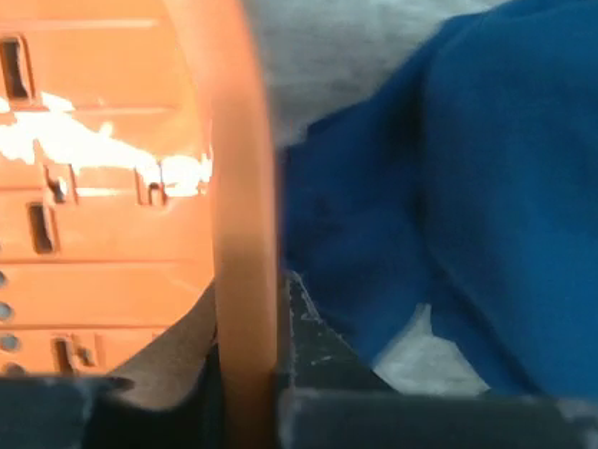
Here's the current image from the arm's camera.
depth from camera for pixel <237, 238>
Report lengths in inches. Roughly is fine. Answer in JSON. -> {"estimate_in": 3}
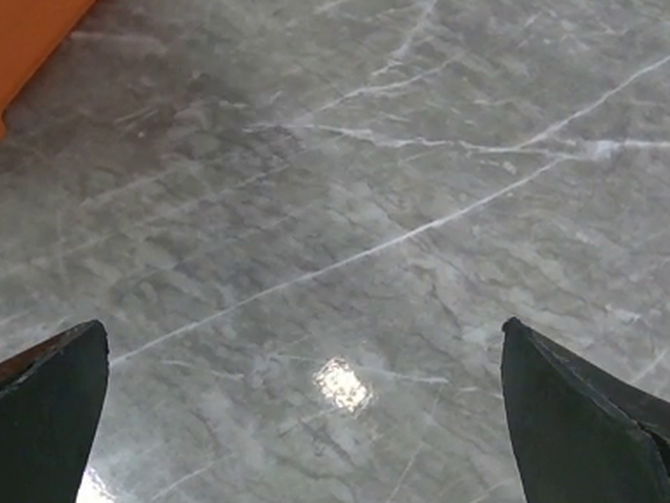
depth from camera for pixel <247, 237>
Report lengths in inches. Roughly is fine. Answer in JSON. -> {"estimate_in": 16}
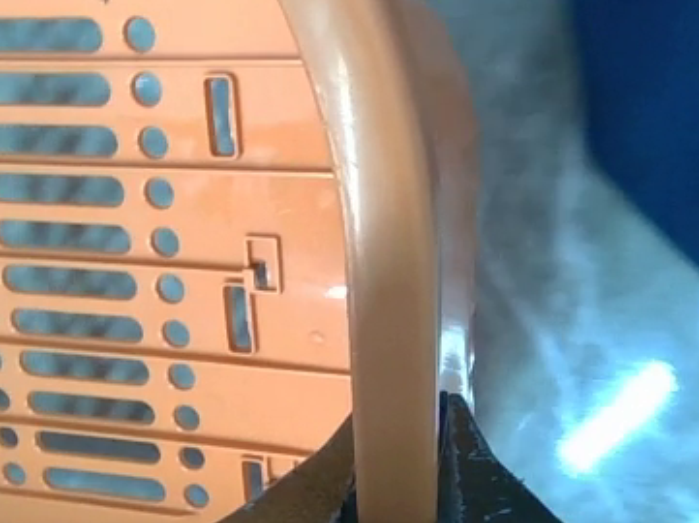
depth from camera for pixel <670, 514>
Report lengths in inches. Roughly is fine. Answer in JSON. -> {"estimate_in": 11}
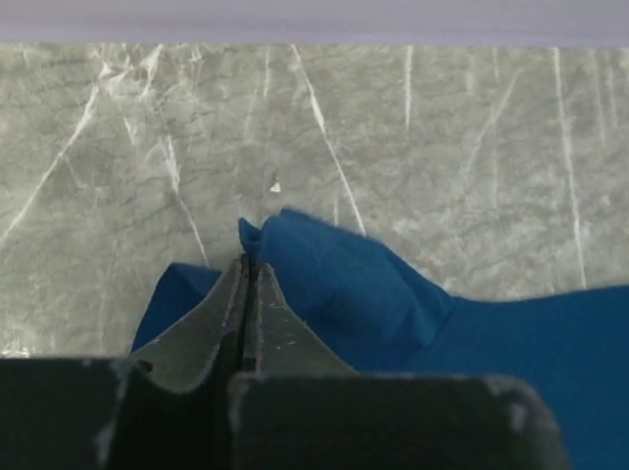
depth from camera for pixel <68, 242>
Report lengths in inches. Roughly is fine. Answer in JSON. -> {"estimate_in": 10}
